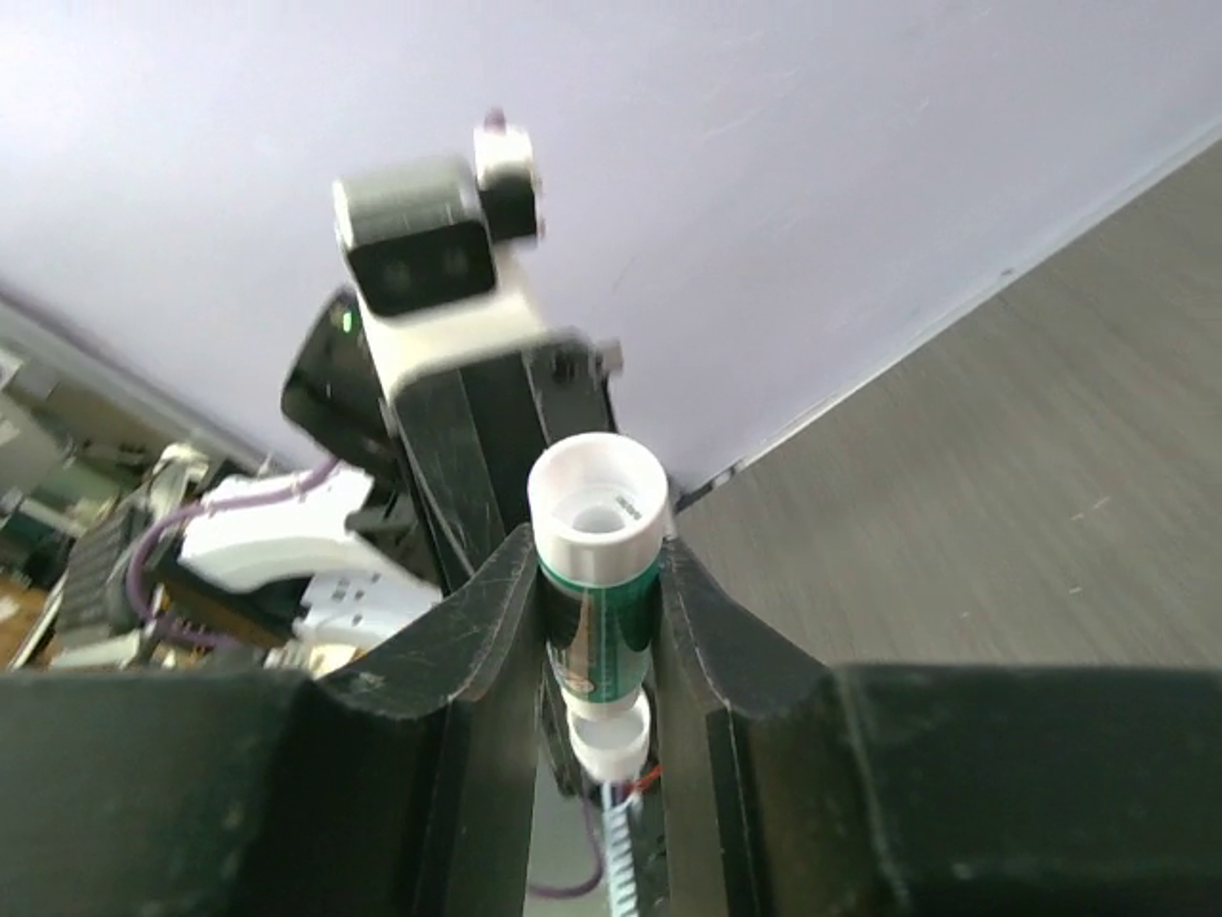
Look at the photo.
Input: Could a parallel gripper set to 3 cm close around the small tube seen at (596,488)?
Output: Yes.
